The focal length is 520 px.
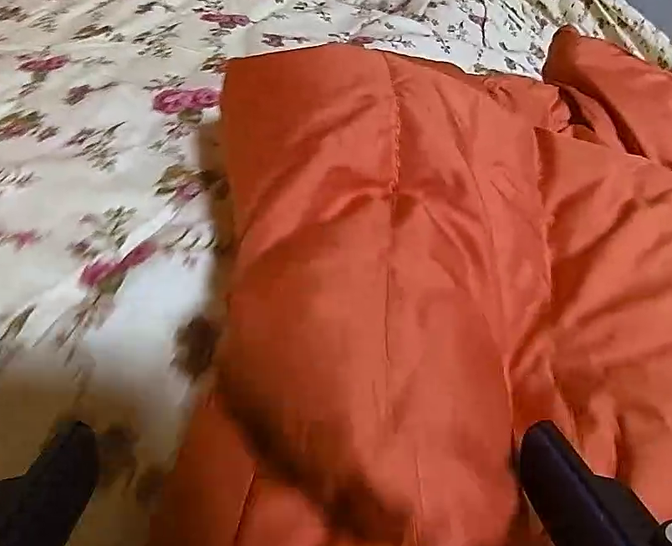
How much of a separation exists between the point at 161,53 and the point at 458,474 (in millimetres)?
263

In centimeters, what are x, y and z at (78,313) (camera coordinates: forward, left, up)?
(14.5, 7.9, -1.2)

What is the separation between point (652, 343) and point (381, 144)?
101mm

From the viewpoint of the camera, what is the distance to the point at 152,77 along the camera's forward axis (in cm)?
24.4

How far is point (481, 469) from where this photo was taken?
10.4 cm

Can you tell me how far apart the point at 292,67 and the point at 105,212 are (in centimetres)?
8.5

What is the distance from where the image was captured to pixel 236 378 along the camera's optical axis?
113mm

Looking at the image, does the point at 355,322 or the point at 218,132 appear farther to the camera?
the point at 218,132

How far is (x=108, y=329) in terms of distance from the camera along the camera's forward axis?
144 mm

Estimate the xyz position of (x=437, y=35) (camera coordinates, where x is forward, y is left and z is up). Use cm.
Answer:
(33.7, -7.4, 16.9)

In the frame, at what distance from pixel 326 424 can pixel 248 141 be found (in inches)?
3.59

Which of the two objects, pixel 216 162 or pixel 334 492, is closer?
pixel 334 492

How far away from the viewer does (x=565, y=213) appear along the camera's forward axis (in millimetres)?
164

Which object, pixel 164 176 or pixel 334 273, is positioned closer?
pixel 334 273

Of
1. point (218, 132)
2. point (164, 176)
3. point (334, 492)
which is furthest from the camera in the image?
point (218, 132)

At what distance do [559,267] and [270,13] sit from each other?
0.27 metres

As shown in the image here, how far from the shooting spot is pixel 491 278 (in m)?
0.14

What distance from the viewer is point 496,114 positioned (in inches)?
6.88

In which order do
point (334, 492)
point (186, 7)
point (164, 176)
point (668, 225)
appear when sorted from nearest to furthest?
point (334, 492) → point (668, 225) → point (164, 176) → point (186, 7)

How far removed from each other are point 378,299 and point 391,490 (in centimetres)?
4.1

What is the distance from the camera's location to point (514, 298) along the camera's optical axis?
0.464 ft

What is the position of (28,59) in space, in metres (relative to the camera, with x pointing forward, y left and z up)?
(0.244, 0.177, 0.126)

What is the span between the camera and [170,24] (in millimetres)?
289
